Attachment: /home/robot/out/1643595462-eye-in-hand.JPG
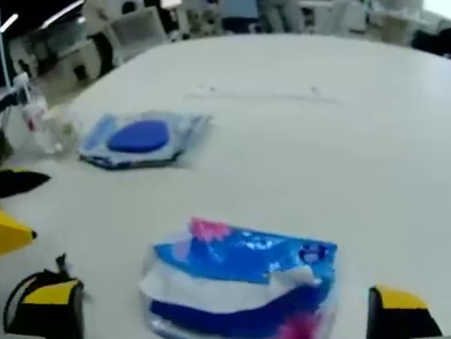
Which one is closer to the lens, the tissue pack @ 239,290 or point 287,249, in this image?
the tissue pack @ 239,290

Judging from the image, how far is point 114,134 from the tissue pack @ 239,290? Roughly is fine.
334 millimeters

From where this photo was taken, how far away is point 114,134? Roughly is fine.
376 millimeters

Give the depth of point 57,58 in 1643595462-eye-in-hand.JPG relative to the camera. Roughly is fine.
3633 millimeters

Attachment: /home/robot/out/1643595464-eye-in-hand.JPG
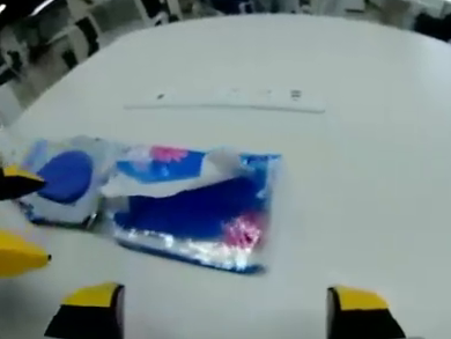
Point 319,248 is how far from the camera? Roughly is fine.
164 millimeters

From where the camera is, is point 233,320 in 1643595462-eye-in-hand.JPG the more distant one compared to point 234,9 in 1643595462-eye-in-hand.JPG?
no

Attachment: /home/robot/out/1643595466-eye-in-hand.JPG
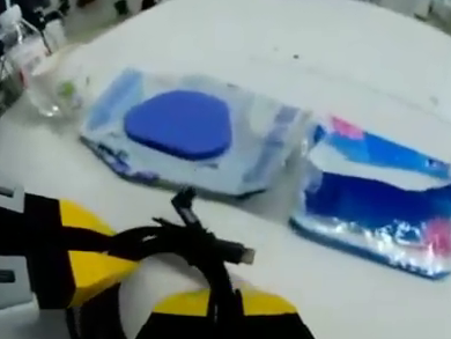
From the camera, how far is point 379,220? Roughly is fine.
136 millimeters

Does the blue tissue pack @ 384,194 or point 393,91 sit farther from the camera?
point 393,91

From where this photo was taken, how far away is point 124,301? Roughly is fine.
132 millimeters

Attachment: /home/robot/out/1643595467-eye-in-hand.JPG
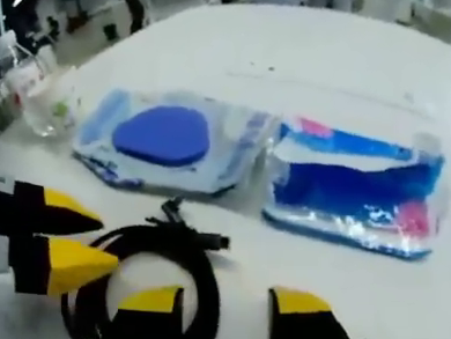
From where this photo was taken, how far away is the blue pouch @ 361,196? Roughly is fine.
149 millimeters

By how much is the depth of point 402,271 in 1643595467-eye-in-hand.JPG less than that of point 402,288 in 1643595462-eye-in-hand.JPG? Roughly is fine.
24 millimeters

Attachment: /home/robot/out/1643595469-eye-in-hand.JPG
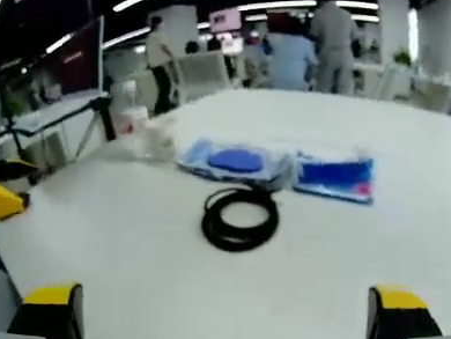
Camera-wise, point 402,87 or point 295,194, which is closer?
point 295,194

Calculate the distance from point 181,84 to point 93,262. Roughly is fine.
2148 millimeters

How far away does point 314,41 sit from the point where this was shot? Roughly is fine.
2270 millimeters

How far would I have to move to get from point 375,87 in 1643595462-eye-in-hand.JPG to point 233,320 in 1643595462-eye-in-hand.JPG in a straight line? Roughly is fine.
490 millimeters

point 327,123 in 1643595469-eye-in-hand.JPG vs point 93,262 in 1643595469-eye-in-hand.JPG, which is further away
point 327,123 in 1643595469-eye-in-hand.JPG

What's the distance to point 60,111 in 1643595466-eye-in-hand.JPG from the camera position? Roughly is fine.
259 millimeters

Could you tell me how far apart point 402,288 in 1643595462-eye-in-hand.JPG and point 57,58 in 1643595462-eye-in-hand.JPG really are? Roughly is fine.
5421 millimeters

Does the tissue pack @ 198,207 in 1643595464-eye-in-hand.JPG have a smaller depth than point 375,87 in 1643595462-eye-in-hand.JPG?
yes

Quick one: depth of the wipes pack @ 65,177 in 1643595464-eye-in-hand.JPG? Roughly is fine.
246 millimeters

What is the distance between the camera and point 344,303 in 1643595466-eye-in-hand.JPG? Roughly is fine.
118 millimeters

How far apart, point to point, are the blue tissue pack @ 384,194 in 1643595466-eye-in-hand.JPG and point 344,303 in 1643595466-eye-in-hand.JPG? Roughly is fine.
71 millimeters

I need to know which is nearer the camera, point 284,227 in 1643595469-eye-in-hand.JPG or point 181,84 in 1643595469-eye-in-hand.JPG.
point 284,227 in 1643595469-eye-in-hand.JPG

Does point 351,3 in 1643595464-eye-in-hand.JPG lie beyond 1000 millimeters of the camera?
yes

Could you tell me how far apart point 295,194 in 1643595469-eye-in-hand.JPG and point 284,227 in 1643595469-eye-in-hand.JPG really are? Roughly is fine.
77 millimeters

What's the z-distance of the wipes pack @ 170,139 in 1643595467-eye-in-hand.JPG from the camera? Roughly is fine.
223 millimeters

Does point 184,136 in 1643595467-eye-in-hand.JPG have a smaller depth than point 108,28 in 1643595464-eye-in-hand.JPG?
yes

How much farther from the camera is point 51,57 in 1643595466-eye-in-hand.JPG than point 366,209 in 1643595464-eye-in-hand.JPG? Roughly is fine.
60 millimeters

